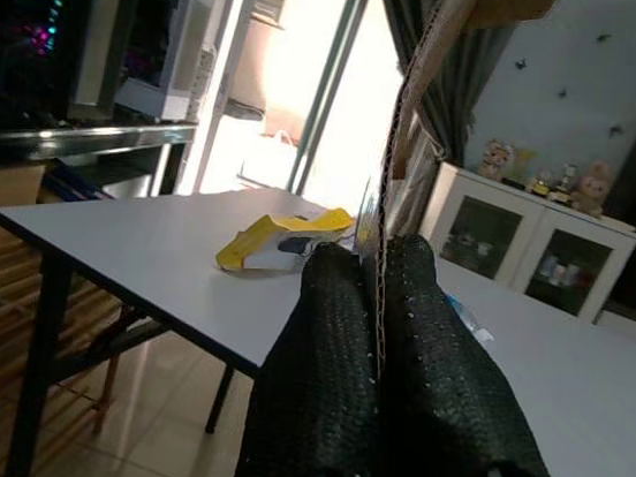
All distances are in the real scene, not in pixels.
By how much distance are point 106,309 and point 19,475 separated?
0.326 meters

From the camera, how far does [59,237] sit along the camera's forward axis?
498mm

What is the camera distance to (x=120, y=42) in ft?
3.548

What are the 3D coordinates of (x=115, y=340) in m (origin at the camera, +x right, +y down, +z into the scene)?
(-0.319, 0.160, 0.742)

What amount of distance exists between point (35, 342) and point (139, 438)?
642mm

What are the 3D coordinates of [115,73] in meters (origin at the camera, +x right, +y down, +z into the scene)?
(-0.487, -0.398, 1.112)

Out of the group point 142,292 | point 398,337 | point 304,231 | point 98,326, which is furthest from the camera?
point 98,326

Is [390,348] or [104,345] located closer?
[390,348]

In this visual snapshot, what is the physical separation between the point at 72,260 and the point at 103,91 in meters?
0.769

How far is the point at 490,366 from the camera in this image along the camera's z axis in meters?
0.064

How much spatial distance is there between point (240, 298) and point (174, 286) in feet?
0.224

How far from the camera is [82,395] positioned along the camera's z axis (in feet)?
3.411

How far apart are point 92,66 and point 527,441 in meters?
1.173

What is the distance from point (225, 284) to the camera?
0.522 meters

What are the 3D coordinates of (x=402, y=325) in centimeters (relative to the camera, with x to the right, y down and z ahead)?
(1.2, 1.3, 6.8)

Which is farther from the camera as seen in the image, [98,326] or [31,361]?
[98,326]

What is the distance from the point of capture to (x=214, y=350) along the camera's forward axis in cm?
40.0

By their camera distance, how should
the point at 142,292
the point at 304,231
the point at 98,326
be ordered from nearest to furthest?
1. the point at 142,292
2. the point at 304,231
3. the point at 98,326

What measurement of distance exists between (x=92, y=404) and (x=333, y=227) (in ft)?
2.658

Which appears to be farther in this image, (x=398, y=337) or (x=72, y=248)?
(x=72, y=248)

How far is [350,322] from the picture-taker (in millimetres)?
68

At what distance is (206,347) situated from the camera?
1.322 feet

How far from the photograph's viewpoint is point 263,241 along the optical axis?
1.810 feet
